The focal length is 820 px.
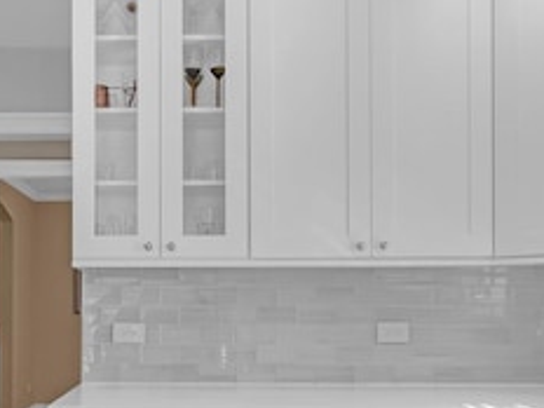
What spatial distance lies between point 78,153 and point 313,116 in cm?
85

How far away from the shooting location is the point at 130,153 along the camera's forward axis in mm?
3029

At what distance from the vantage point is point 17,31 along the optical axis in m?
3.72

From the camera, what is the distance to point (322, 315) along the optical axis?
10.8 feet

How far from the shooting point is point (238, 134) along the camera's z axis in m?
2.99

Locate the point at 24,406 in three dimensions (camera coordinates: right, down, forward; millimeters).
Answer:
(-2473, 2025, 7828)

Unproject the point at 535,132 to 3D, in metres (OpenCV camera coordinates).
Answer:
(0.88, -0.23, 2.98)

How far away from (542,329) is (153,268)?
61.4 inches

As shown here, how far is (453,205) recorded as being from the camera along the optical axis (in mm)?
3052

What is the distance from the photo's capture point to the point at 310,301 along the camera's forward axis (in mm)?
3308

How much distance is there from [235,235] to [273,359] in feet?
2.00

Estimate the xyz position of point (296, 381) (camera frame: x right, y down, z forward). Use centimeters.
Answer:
(9, 71, 326)

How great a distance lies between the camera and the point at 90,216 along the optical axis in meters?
2.92

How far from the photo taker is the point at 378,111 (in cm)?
305

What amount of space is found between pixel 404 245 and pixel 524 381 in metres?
0.83

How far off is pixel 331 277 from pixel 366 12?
1.01 meters

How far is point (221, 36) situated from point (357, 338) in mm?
1288

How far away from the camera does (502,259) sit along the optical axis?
3035mm
